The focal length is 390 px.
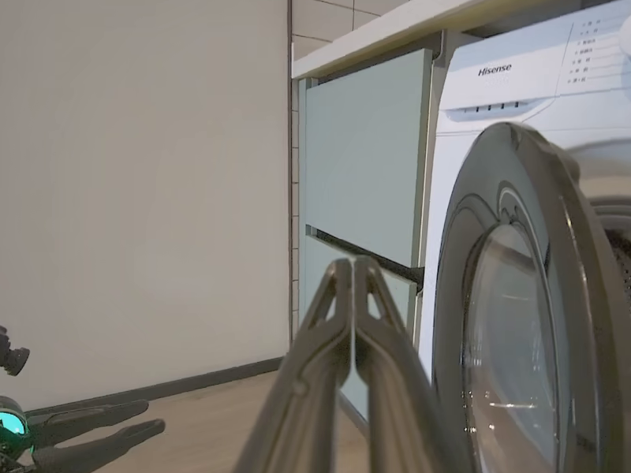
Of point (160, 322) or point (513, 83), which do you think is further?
point (160, 322)

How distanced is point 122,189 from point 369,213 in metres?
0.677

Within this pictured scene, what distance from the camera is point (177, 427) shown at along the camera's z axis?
1.121 m

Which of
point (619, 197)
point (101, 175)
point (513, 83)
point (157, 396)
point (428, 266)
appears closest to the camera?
point (619, 197)

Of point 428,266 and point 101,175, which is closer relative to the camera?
point 428,266

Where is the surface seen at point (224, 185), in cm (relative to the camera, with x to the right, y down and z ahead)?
(-26.0, -14.7, 114.1)

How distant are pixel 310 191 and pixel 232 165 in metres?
0.249

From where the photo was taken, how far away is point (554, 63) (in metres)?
0.397

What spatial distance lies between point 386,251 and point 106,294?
0.788 m

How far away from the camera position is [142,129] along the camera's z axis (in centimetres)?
104.5

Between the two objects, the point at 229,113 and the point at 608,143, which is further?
the point at 229,113

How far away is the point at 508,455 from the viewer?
0.470m

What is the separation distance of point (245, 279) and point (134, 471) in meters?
0.538

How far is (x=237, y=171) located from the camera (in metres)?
1.144

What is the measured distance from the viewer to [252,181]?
117.7cm

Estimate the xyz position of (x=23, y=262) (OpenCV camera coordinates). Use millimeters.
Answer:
(-720, 63, 1013)

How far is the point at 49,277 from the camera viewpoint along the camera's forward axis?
1038 mm

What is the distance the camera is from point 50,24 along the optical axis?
0.934m

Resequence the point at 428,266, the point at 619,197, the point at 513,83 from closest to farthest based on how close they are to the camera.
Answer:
the point at 619,197
the point at 513,83
the point at 428,266

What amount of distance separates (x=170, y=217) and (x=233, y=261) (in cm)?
21.6

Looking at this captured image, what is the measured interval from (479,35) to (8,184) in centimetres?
109.5

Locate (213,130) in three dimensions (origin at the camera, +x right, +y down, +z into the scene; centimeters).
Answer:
(-28.3, -29.7, 110.0)

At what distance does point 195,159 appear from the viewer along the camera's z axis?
3.611ft
